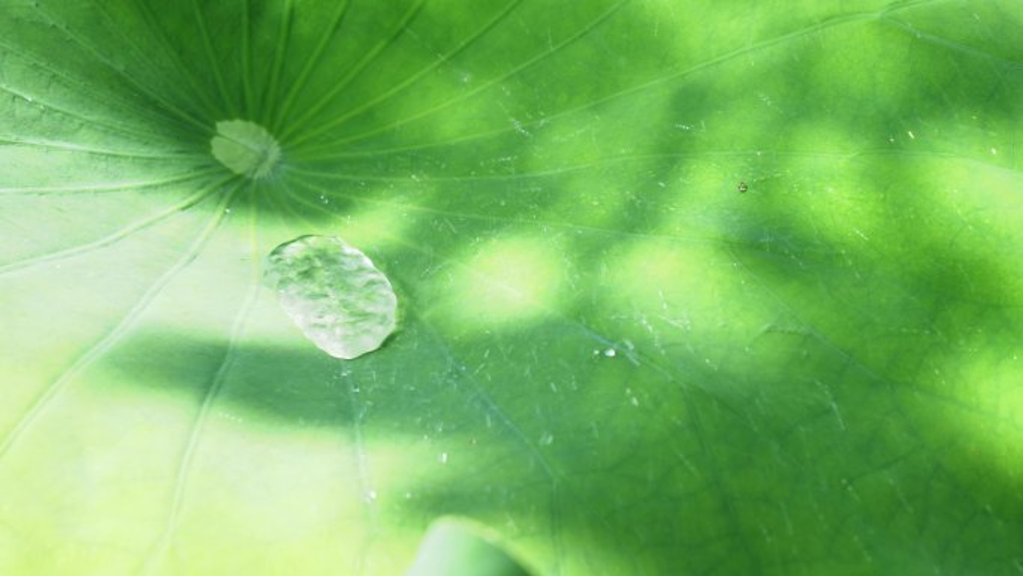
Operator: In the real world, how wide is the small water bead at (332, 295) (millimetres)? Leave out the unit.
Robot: 21
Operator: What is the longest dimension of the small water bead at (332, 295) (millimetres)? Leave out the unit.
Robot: 30
